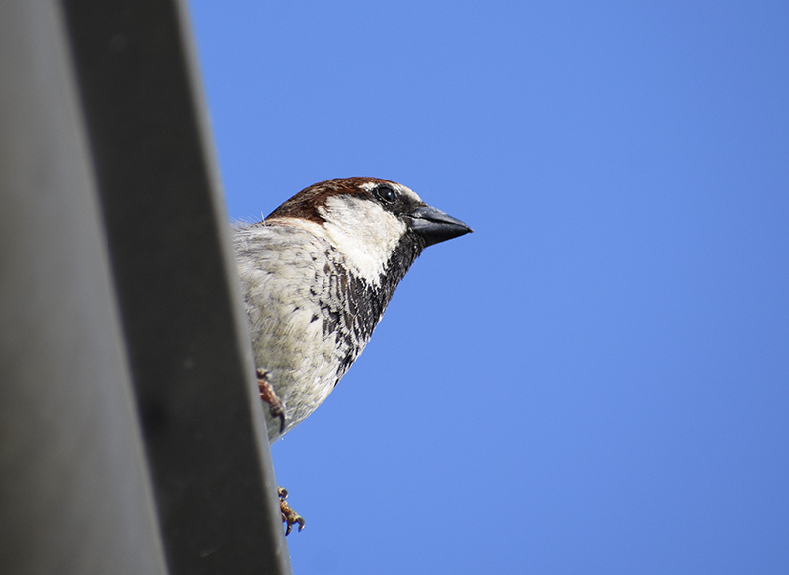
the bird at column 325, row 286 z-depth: 21 cm
